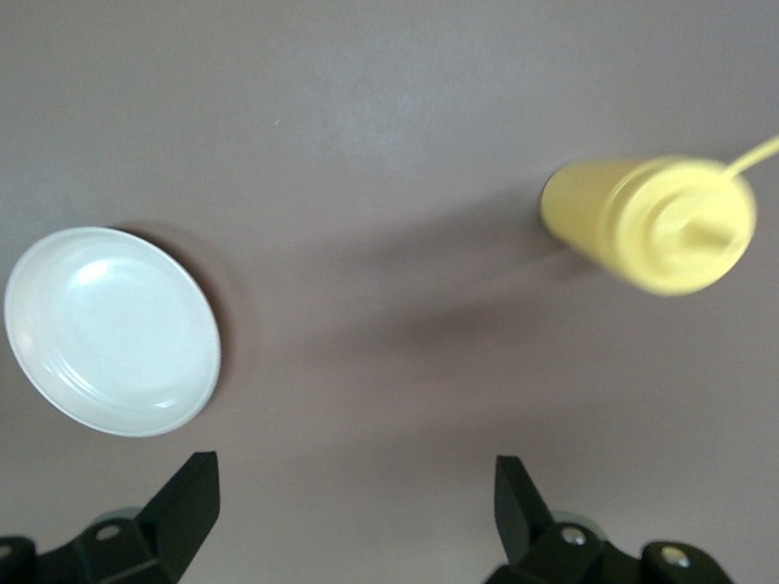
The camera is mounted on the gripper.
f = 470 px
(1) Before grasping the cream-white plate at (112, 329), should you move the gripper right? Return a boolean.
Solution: False
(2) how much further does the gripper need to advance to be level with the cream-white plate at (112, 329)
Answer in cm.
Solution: 27.8 cm.
